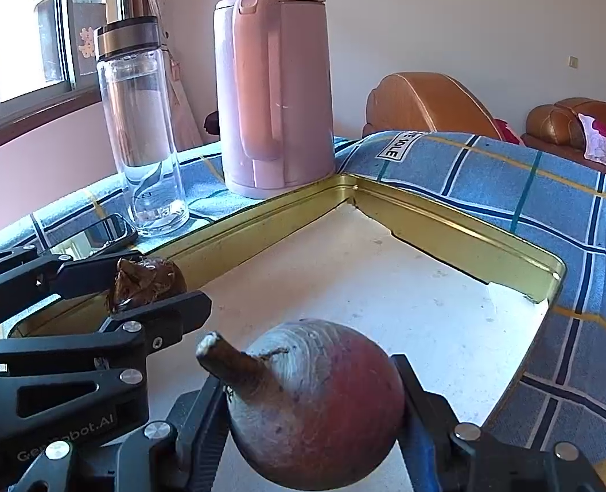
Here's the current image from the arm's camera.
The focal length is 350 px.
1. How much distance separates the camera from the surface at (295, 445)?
Estimated at 7.4 cm.
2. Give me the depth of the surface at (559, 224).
Its depth is about 25.9 cm.
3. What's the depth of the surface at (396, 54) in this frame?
205.9 cm from the camera.
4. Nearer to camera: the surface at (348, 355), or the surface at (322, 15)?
The surface at (348, 355) is in front.
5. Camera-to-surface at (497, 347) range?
Looks like 17.9 cm.
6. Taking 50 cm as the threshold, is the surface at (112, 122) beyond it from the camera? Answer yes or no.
no
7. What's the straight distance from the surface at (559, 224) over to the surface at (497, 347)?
Somewhere around 16.3 cm.
